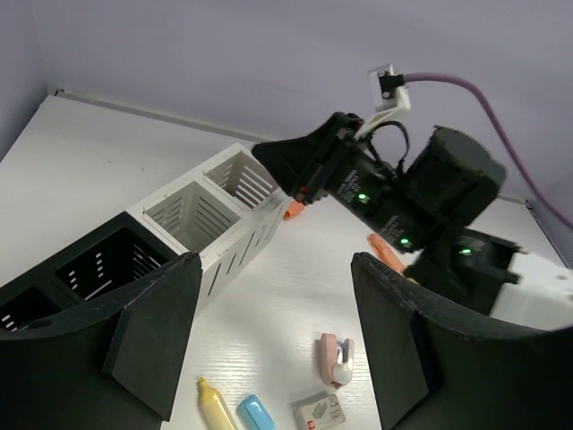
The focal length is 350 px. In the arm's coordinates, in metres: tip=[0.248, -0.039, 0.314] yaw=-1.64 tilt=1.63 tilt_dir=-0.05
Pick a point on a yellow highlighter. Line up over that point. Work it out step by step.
Yellow highlighter: pixel (216, 408)
Spot straight below the gripper: (192, 424)
Error right in the image ~ 0.021 m
Error up in the image ~ 0.014 m
Image right, in the arm's axes = (cos(yaw), sin(yaw)) = (cos(-1.64), sin(-1.64)) = (-0.069, -0.998)
Image up, in the arm's axes = (-sin(yaw), cos(yaw)) = (0.998, -0.069)
Move = error right * image right + error up * image up = 0.021 * (-0.069, -0.998) + 0.014 * (0.998, -0.069) = (0.013, -0.022) m
Goal = tip + move = (0.248, -0.039) + (0.013, -0.022) = (0.261, -0.061) m
Length of the move = sqrt(0.013**2 + (-0.022)**2) = 0.026 m
Lined up before moving (within 0.02 m)? 0.026 >= 0.02, so no
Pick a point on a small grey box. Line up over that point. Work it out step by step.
Small grey box: pixel (322, 413)
Spot straight below the gripper: (192, 424)
Error right in the image ~ 0.144 m
Error up in the image ~ 0.018 m
Image right, in the arm's axes = (cos(yaw), sin(yaw)) = (cos(-1.64), sin(-1.64)) = (-0.069, -0.998)
Image up, in the arm's axes = (-sin(yaw), cos(yaw)) = (0.998, -0.069)
Move = error right * image right + error up * image up = 0.144 * (-0.069, -0.998) + 0.018 * (0.998, -0.069) = (0.008, -0.145) m
Goal = tip + move = (0.248, -0.039) + (0.008, -0.145) = (0.256, -0.184) m
Length of the move = sqrt(0.008**2 + (-0.145)**2) = 0.145 m
Lined up before moving (within 0.02 m)? 0.145 >= 0.02, so no
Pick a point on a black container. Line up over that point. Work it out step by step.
Black container: pixel (99, 270)
Spot straight below the gripper: (192, 424)
Error right in the image ~ -0.123 m
Error up in the image ~ 0.114 m
Image right, in the arm's axes = (cos(yaw), sin(yaw)) = (cos(-1.64), sin(-1.64)) = (-0.069, -0.998)
Image up, in the arm's axes = (-sin(yaw), cos(yaw)) = (0.998, -0.069)
Move = error right * image right + error up * image up = -0.123 * (-0.069, -0.998) + 0.114 * (0.998, -0.069) = (0.122, 0.115) m
Goal = tip + move = (0.248, -0.039) + (0.122, 0.115) = (0.370, 0.076) m
Length of the move = sqrt(0.122**2 + 0.115**2) = 0.168 m
Lined up before moving (within 0.02 m)? 0.168 >= 0.02, so no
